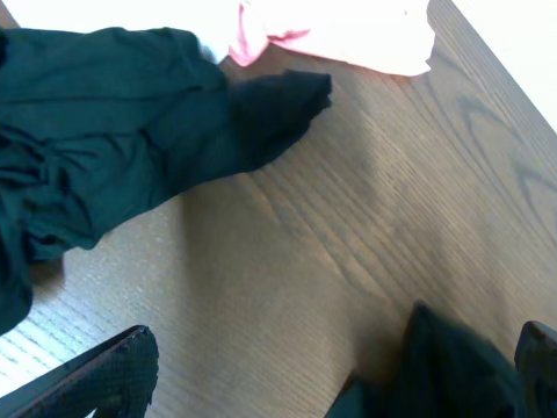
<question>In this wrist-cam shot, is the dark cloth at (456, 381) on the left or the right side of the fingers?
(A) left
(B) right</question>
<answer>(B) right</answer>
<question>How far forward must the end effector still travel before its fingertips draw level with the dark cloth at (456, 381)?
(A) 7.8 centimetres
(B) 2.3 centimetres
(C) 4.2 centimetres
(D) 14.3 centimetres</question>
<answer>(D) 14.3 centimetres</answer>
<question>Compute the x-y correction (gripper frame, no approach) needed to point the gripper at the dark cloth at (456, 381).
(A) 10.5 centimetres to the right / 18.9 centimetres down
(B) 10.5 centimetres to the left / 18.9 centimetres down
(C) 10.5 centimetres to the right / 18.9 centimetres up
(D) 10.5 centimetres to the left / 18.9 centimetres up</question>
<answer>(A) 10.5 centimetres to the right / 18.9 centimetres down</answer>
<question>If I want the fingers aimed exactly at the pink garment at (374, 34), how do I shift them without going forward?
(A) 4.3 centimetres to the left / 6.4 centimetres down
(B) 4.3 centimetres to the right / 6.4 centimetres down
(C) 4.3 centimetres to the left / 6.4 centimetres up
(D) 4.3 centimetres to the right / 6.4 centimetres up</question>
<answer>(D) 4.3 centimetres to the right / 6.4 centimetres up</answer>
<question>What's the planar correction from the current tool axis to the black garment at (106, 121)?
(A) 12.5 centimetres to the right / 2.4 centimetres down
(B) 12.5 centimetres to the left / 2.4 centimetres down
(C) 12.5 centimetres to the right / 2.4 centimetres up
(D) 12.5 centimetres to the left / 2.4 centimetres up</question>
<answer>(D) 12.5 centimetres to the left / 2.4 centimetres up</answer>
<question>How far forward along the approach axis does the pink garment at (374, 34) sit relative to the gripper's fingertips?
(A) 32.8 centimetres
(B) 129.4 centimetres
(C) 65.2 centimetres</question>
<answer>(A) 32.8 centimetres</answer>
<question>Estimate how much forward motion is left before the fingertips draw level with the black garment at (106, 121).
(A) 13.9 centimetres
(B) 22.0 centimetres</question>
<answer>(A) 13.9 centimetres</answer>
